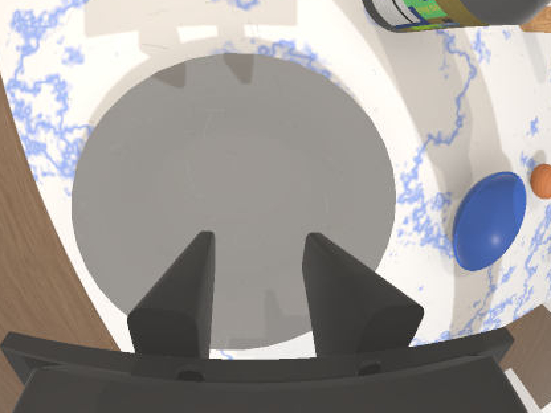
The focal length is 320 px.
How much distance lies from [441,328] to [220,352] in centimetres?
27.9

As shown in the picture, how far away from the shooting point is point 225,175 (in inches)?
9.08

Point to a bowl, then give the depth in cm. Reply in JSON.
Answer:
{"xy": [488, 220], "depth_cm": 29.8}

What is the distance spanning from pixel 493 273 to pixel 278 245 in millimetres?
292

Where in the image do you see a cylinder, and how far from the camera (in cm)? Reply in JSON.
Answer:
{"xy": [542, 25], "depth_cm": 19.3}

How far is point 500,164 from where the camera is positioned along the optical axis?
0.911 ft

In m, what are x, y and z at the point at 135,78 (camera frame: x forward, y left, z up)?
(0.195, 0.094, 0.089)

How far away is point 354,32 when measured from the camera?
0.21 m

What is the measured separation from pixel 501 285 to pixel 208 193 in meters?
0.40

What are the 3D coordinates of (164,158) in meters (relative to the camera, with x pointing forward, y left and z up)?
(0.217, 0.078, 0.034)

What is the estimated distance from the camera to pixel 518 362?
182.6 cm

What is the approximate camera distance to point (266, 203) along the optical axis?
245 millimetres

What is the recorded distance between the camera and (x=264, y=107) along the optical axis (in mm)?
210

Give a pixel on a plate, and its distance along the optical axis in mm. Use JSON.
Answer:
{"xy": [233, 180], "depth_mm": 233}

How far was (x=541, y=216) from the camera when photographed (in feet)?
1.06

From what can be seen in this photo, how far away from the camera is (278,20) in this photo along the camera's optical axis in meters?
0.20

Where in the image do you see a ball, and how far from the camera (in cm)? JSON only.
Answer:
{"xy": [545, 182], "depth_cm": 26.4}

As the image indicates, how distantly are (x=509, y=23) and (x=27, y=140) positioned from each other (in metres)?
0.32
